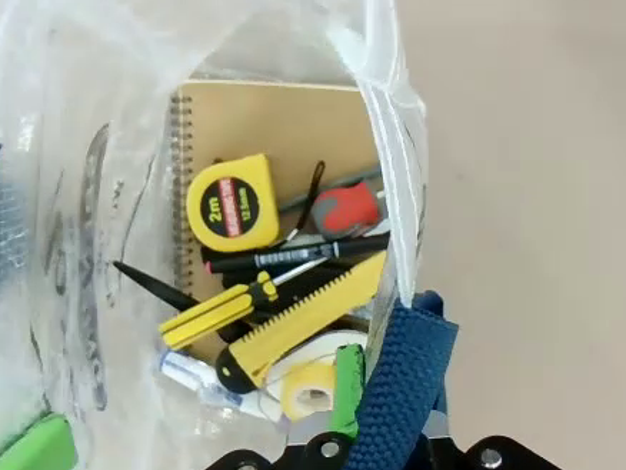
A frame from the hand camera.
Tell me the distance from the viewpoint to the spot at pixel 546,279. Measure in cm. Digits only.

36.1

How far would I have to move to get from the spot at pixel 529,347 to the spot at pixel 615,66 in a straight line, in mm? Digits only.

225

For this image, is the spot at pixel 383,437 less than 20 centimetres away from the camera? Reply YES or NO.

YES

